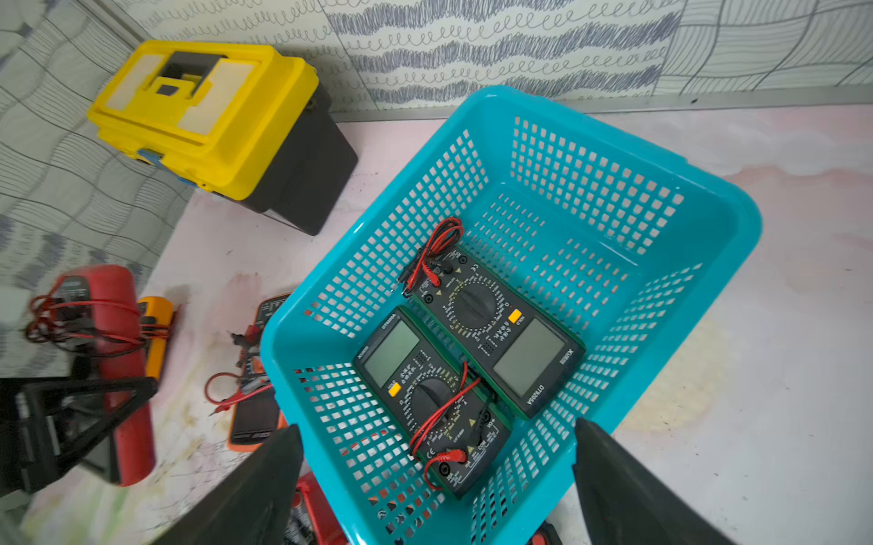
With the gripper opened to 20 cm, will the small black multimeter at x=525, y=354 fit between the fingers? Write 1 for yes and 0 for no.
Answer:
1
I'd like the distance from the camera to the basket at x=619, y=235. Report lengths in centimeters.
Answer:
30.7 cm
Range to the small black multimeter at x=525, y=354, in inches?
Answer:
11.5 in
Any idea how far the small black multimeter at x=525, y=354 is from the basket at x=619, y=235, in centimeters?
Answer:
14.7 cm
